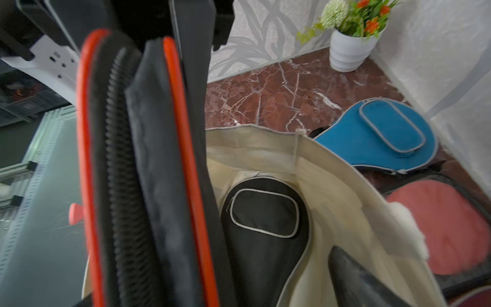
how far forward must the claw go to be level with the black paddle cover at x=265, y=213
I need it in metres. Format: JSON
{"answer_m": 0.222}
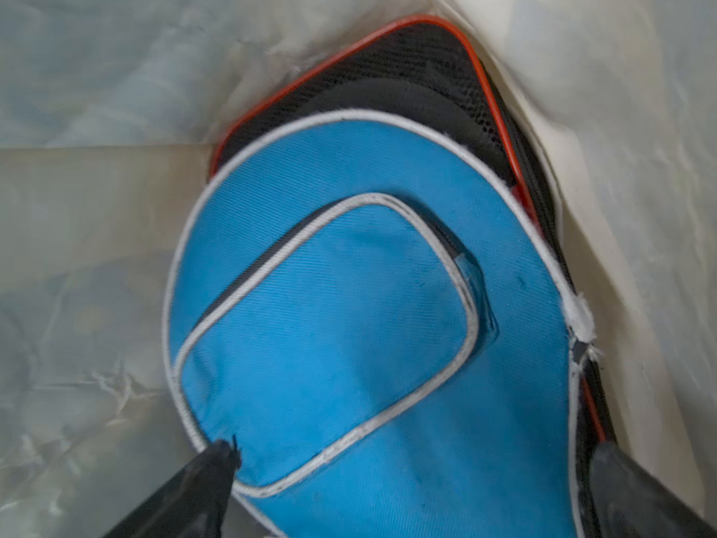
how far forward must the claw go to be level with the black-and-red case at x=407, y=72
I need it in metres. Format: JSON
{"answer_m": 0.105}
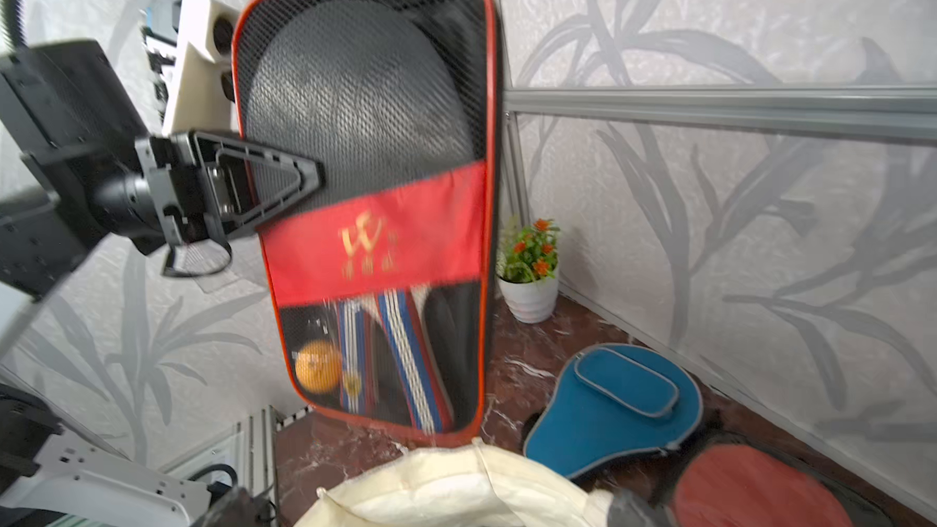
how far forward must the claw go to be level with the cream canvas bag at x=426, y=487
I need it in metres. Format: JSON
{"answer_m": 0.145}
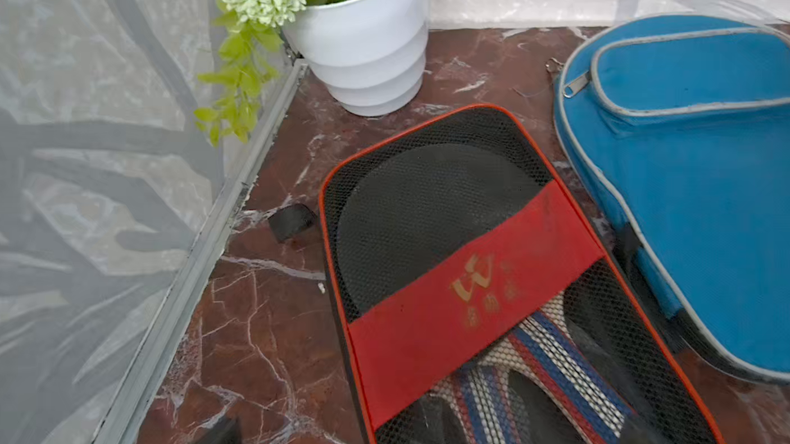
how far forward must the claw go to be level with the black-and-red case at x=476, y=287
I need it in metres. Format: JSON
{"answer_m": 0.130}
